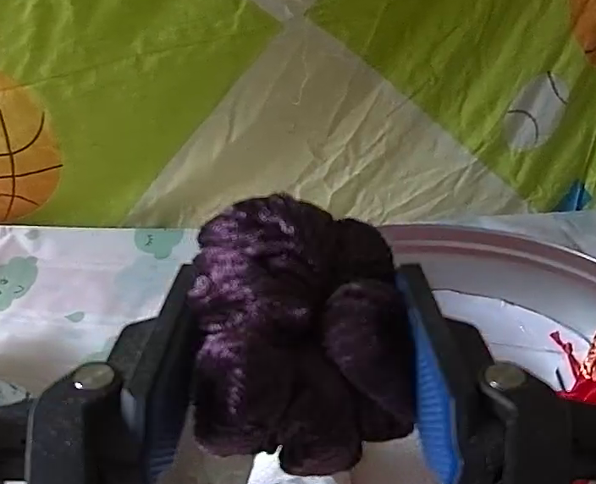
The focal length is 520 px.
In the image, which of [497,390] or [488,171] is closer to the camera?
[497,390]

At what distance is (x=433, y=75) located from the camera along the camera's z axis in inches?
15.06

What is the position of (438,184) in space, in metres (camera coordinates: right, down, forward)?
(0.121, -0.047, 0.431)

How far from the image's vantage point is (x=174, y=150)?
38.7 centimetres

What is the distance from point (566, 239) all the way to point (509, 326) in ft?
0.494

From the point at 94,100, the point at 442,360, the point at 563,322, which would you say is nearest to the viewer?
the point at 442,360

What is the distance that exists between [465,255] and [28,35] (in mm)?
324

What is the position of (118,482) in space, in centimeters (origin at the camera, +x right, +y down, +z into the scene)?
(-2.9, 4.1, 7.6)

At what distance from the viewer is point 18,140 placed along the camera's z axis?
34.9cm

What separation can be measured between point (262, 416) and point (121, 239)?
342mm

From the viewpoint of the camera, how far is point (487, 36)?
0.367 m

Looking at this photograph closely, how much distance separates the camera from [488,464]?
72mm

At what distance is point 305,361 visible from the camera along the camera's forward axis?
96 mm

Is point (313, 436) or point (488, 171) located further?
point (488, 171)

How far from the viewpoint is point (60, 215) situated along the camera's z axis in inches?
16.12

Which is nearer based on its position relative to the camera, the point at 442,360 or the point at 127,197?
the point at 442,360

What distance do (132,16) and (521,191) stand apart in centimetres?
35.6

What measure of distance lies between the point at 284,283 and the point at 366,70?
307 mm

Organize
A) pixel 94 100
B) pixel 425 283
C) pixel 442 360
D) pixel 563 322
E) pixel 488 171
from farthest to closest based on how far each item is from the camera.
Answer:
1. pixel 488 171
2. pixel 94 100
3. pixel 563 322
4. pixel 425 283
5. pixel 442 360

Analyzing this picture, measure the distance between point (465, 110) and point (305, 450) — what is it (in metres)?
0.362

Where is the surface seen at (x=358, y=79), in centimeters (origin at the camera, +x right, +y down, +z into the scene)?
(4.6, -12.2, 37.6)

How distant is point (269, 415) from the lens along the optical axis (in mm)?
91

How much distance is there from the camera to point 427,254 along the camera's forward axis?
1.007ft
